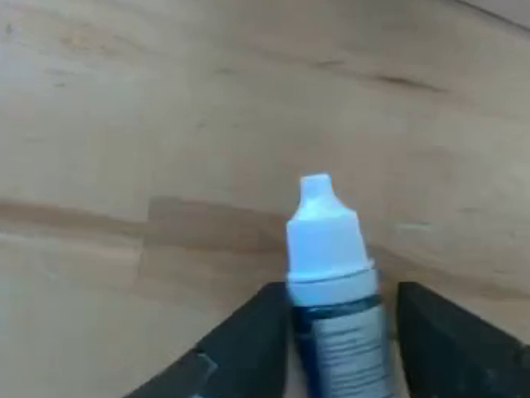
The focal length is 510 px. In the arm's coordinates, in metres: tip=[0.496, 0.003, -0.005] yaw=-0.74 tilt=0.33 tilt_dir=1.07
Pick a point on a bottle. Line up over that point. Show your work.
Bottle: pixel (332, 282)
Spot straight below the gripper: (353, 310)
Error right in the image ≈ -0.005 m
Error up in the image ≈ 0.008 m
Image right, in the arm's axes = (cos(yaw), sin(yaw)) = (cos(-0.74), sin(-0.74)) = (0.738, -0.674)
Image up, in the arm's axes = (-sin(yaw), cos(yaw)) = (0.674, 0.738)
Move = error right × image right + error up × image up = -0.005 × (0.738, -0.674) + 0.008 × (0.674, 0.738) = (0.002, 0.009) m
Target = tip + move = (0.496, 0.003) + (0.002, 0.009) = (0.498, 0.012) m
Length of the move = √(0.002² + 0.009²) = 0.009 m
Already lined up (within 0.02 m)? 0.009 < 0.02, so yes
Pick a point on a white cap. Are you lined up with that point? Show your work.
White cap: pixel (326, 243)
Spot straight below the gripper: (353, 310)
Error right in the image ≈ -0.006 m
Error up in the image ≈ 0.015 m
Image right, in the arm's axes = (cos(yaw), sin(yaw)) = (cos(-0.74), sin(-0.74)) = (0.738, -0.674)
Image up, in the arm's axes = (-sin(yaw), cos(yaw)) = (0.674, 0.738)
Move = error right × image right + error up × image up = -0.006 × (0.738, -0.674) + 0.015 × (0.674, 0.738) = (0.006, 0.015) m
Target = tip + move = (0.496, 0.003) + (0.006, 0.015) = (0.502, 0.018) m
Length of the move = √(0.006² + 0.015²) = 0.016 m
Lined up (within 0.02 m)? 0.016 < 0.02, so yes
